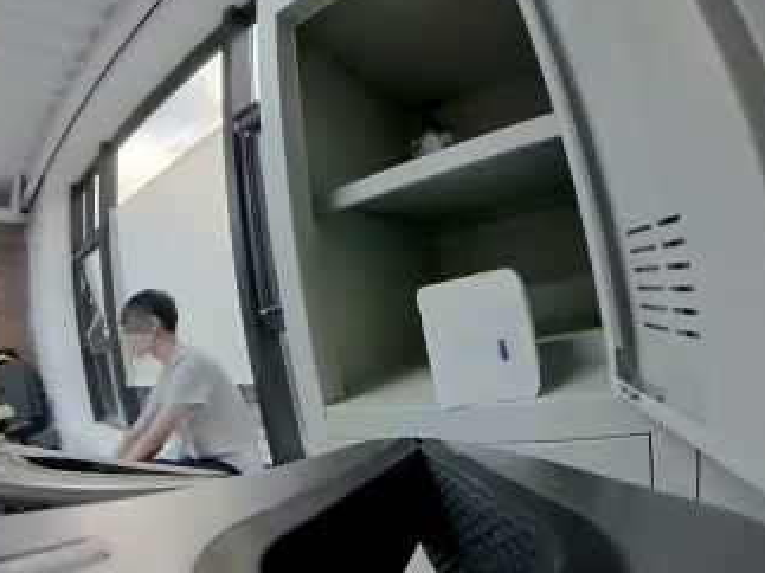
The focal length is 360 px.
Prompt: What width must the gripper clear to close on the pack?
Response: 7.6cm

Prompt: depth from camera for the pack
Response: 24.1cm

